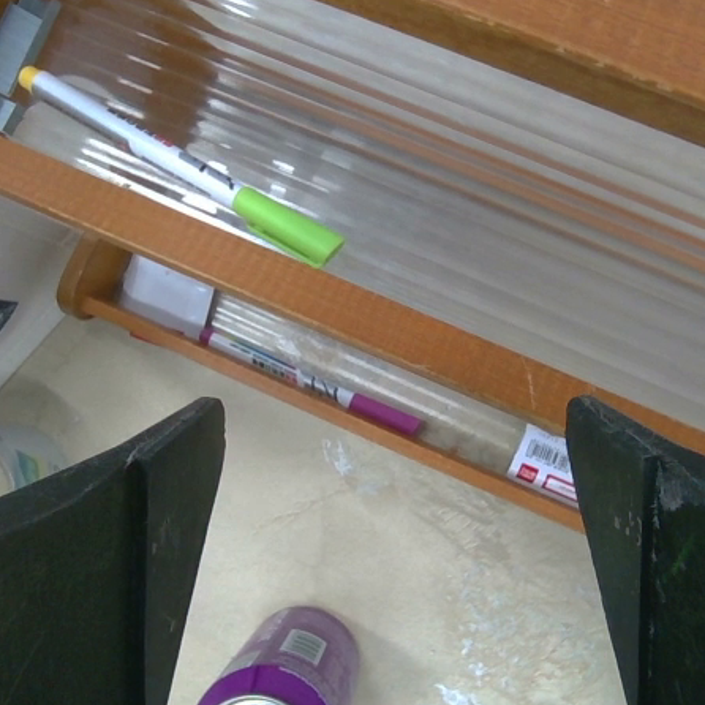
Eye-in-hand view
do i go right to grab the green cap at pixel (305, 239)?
No

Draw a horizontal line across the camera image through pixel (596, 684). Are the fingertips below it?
No.

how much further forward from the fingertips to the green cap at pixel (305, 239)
Looks like 3in.

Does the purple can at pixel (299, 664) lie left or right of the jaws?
Looks like left.

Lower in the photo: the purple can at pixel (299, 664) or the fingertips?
In the photo, the purple can at pixel (299, 664) appears lower than the fingertips.

